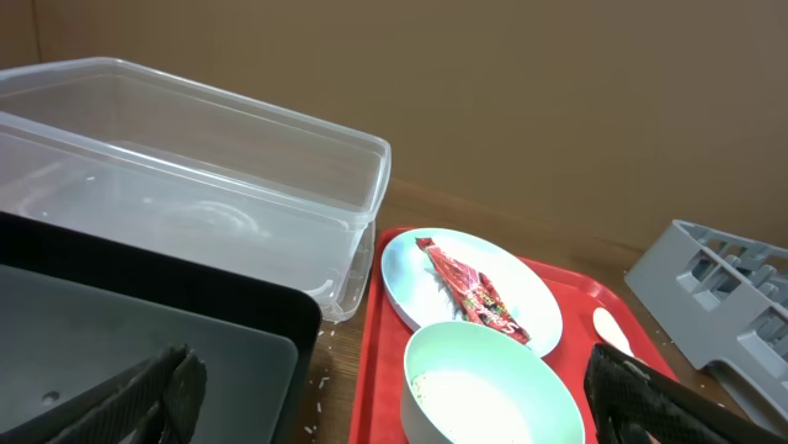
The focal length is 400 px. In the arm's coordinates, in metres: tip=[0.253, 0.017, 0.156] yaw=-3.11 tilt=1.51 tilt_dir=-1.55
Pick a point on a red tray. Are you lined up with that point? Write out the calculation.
Red tray: pixel (581, 295)
Spot straight below the gripper: below the picture
Offset right in the picture ≈ 0.283 m
Offset up in the picture ≈ 0.309 m
Picture right, in the arm's axes = (cos(yaw), sin(yaw)) = (cos(-3.11), sin(-3.11)) = (-1.000, -0.032)
Picture up, in the arm's axes = (-sin(yaw), cos(yaw)) = (0.032, -1.000)
Move = offset right × picture right + offset up × picture up = 0.283 × (-1.000, -0.032) + 0.309 × (0.032, -1.000) = (-0.273, -0.318) m
Target = tip + move = (0.253, 0.017) + (-0.273, -0.318) = (-0.020, -0.301) m
Length of the move = √((-0.273)² + (-0.318)²) = 0.419 m
Lined up (within 0.02 m)? 0.419 ≥ 0.02, so no
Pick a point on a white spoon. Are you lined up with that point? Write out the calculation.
White spoon: pixel (606, 324)
Spot straight below the gripper: below the picture
Offset right in the picture ≈ 0.282 m
Offset up in the picture ≈ 0.251 m
Picture right, in the arm's axes = (cos(yaw), sin(yaw)) = (cos(-3.11), sin(-3.11)) = (-1.000, -0.032)
Picture up, in the arm's axes = (-sin(yaw), cos(yaw)) = (0.032, -1.000)
Move = offset right × picture right + offset up × picture up = 0.282 × (-1.000, -0.032) + 0.251 × (0.032, -1.000) = (-0.274, -0.260) m
Target = tip + move = (0.253, 0.017) + (-0.274, -0.260) = (-0.021, -0.243) m
Length of the move = √((-0.274)² + (-0.260)²) = 0.378 m
Lined up (within 0.02 m)? 0.378 ≥ 0.02, so no
